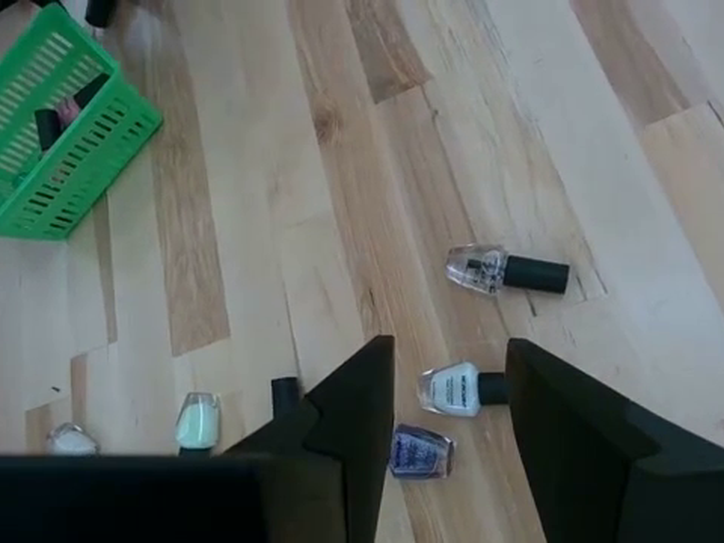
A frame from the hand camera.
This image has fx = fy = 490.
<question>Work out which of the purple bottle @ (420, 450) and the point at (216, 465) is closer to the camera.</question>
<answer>point at (216, 465)</answer>
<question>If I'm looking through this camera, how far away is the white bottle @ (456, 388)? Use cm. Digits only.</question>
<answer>23.9</answer>
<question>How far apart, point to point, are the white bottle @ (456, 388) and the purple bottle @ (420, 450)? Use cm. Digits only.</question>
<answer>3.5</answer>
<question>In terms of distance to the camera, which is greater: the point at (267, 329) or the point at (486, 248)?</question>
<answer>point at (267, 329)</answer>
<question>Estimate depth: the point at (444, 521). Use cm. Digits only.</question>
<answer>24.0</answer>
